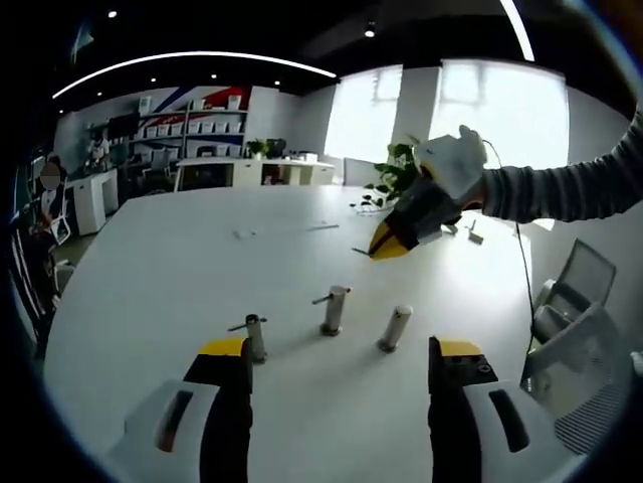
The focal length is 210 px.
Query: Give the depth of pixel (472, 293) relative to the camera.
Result: The picture puts pixel (472, 293) at a depth of 1.3 feet.
Query: Pixel (238, 151) vs pixel (390, 85), which is nearer the lens?
Result: Between pixel (238, 151) and pixel (390, 85), the one more in the foreground is pixel (390, 85).
Query: Which of these two is further from the camera: pixel (230, 136), pixel (273, 342)?
Result: Given pixel (230, 136) and pixel (273, 342), the farther one from the lens is pixel (230, 136).
Query: Which object lies further away from the lens, pixel (211, 97) or pixel (394, 118)?
Result: Of pixel (211, 97) and pixel (394, 118), the more distant from the viewpoint is pixel (211, 97).
Query: Can you estimate how far pixel (390, 85) is from pixel (273, 342)?
Result: A straight line from pixel (273, 342) to pixel (390, 85) would be 12.8 feet long.
